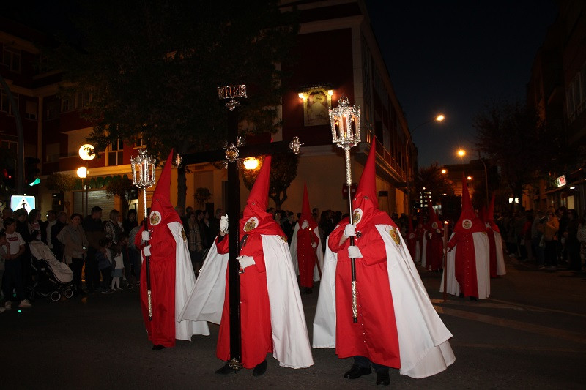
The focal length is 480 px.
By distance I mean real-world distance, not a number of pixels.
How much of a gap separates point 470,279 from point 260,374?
6070 millimetres

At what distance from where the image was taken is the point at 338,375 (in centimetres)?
546

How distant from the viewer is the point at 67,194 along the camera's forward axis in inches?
1230

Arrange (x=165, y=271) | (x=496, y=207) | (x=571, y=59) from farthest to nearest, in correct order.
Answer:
(x=496, y=207) → (x=571, y=59) → (x=165, y=271)

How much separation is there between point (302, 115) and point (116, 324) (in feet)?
58.1

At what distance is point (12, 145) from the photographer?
31.7m

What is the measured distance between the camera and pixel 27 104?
107 ft

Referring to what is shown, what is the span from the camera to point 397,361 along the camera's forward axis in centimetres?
502

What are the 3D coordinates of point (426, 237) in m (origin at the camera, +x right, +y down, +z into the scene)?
(4.31, 1.37, 15.59)

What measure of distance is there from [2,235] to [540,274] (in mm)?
14077

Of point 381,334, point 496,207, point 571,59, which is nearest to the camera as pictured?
point 381,334

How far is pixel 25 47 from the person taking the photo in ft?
106

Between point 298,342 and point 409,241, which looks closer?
point 298,342

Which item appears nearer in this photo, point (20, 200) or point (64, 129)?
point (20, 200)

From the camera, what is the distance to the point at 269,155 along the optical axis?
5.60m

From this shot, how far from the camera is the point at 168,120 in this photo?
1519 centimetres

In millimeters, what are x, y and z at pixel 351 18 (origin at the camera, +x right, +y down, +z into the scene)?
(2838, -8602, 23547)

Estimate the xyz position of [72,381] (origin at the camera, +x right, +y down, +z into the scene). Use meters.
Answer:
(-2.46, 2.08, 5.39)

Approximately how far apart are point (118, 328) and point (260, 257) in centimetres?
365

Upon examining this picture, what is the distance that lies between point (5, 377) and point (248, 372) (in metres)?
2.80

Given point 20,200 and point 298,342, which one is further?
point 20,200

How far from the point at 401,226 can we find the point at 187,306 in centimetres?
1603

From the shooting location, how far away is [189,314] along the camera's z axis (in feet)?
20.7
